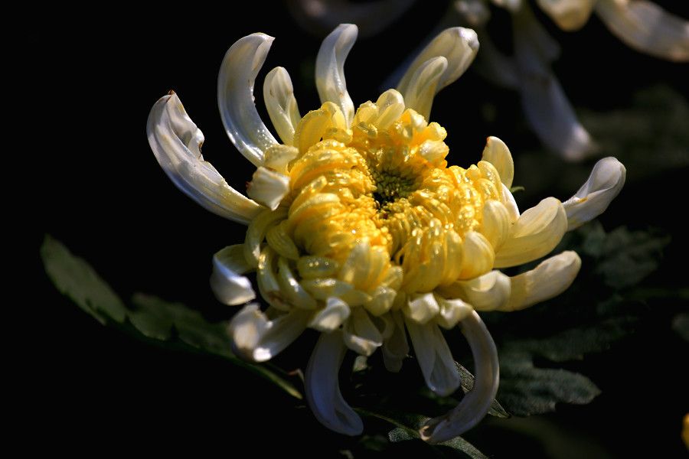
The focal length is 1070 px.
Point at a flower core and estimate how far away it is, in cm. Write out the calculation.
Pixel: (375, 210)
Edge pixels: (251, 226), (501, 192)
Apparent span = √((501 - 251)² + (226 - 192)²) = 252 px
Physical span ≈ 3.8 cm
Depth = focal length × physical span / apparent span = 1070 × 3.8 / 252 = 16.1 cm
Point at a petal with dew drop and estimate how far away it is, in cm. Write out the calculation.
Pixel: (191, 161)
Edge pixels: (152, 108), (241, 222)
Apparent span = √((241 - 152)² + (222 - 108)²) = 145 px
Physical span ≈ 2.2 cm
Depth = focal length × physical span / apparent span = 1070 × 2.2 / 145 = 16.2 cm
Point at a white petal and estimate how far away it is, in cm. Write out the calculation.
Pixel: (546, 92)
Edge pixels: (520, 11), (572, 159)
Apparent span = √((572 - 520)² + (159 - 11)²) = 157 px
Physical span ≈ 3.7 cm
Depth = focal length × physical span / apparent span = 1070 × 3.7 / 157 = 25.2 cm
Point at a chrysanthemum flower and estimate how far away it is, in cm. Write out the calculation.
Pixel: (370, 223)
Edge pixels: (163, 97), (523, 307)
Apparent span = √((523 - 163)² + (307 - 97)²) = 417 px
Physical span ≈ 6.3 cm
Depth = focal length × physical span / apparent span = 1070 × 6.3 / 417 = 16.2 cm
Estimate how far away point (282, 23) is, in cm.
24.1
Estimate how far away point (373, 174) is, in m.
0.168
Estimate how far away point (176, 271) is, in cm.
21.9
